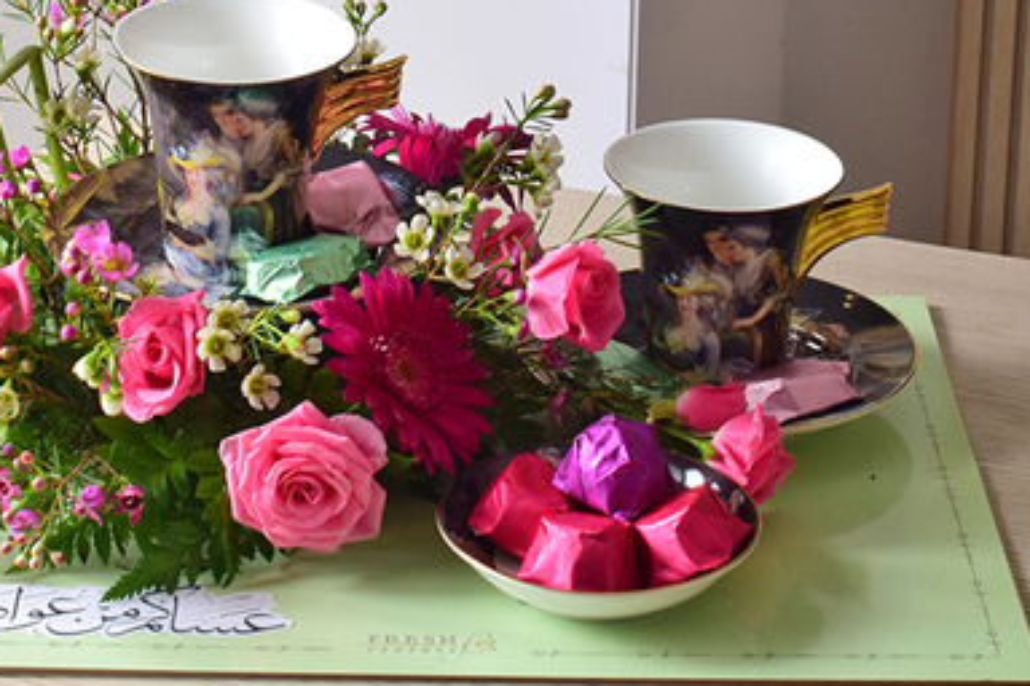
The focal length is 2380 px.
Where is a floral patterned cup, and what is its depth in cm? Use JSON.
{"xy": [232, 121], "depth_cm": 79.6}
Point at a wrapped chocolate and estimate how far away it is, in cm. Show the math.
Pixel: (301, 266)
Edge pixels: (245, 282), (363, 250)
Size in the image = sqrt((363 - 245)^2 + (282 - 250)^2) = 122 px
True size ≈ 4.1 cm
Depth = focal length * true size / size in the image = 2380 * 4.1 / 122 = 80.0 cm
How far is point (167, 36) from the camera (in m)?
0.843
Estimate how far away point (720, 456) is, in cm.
79.6
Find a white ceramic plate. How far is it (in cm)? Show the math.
Pixel: (578, 598)
Edge pixels: (443, 539), (749, 556)
Size in the image = sqrt((749 - 443)^2 + (556 - 539)^2) = 306 px
True size ≈ 9.8 cm
Depth = focal length * true size / size in the image = 2380 * 9.8 / 306 = 76.2 cm
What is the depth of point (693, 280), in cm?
84.8
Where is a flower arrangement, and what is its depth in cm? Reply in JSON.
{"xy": [202, 373], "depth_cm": 76.2}
